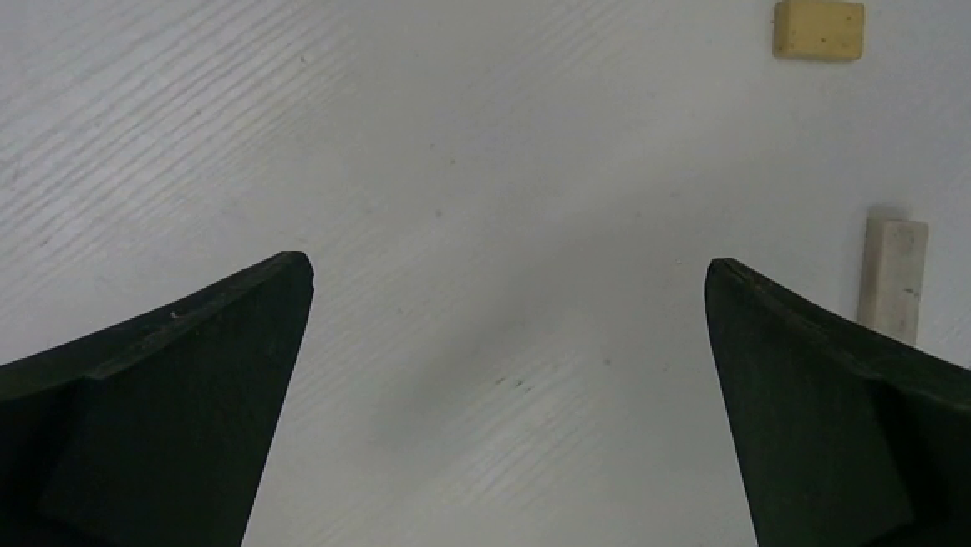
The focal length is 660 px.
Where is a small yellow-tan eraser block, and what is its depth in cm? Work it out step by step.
Location: (814, 29)
Edge pixels: (777, 27), (863, 33)
Apparent span = √((863 − 777)² + (33 − 27)²) = 86 px
Real span ≈ 3.4 cm
Depth = focal length × real span / apparent span = 660 × 3.4 / 86 = 26.1 cm
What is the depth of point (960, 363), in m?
0.28
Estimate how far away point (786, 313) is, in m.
0.11
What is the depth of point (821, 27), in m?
0.25
